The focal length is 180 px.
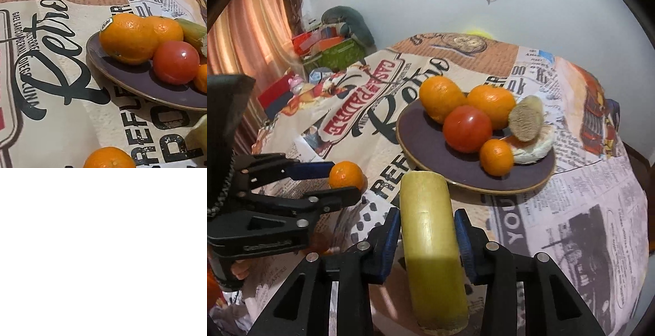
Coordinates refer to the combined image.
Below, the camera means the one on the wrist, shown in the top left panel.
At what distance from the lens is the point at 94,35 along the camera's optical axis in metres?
0.233

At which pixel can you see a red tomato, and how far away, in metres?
(176, 61), 0.170 metres

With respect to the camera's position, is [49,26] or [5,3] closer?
[49,26]

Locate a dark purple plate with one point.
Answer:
(125, 81)

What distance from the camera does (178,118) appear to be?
167 mm

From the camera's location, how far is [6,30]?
269 millimetres

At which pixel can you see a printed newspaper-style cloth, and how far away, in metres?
(0, 99), 0.167 metres

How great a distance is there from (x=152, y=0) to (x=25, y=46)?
11.31 inches

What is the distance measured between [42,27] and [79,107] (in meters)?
0.168

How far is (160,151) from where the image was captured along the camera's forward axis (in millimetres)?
142

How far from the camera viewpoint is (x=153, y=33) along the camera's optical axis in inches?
7.32

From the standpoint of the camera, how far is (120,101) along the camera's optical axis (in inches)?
7.02

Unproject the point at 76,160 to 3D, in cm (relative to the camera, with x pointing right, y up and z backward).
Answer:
(-2.1, -5.7, -13.0)

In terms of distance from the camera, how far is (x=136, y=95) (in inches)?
7.29

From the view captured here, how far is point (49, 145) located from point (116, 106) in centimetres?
7.2

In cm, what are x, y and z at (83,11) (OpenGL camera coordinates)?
(-3.9, 13.8, -32.8)

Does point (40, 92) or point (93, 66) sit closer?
point (40, 92)

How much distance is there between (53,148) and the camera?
0.444ft

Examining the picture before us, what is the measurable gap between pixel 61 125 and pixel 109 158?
0.060 meters

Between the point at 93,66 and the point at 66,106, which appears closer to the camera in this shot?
the point at 66,106
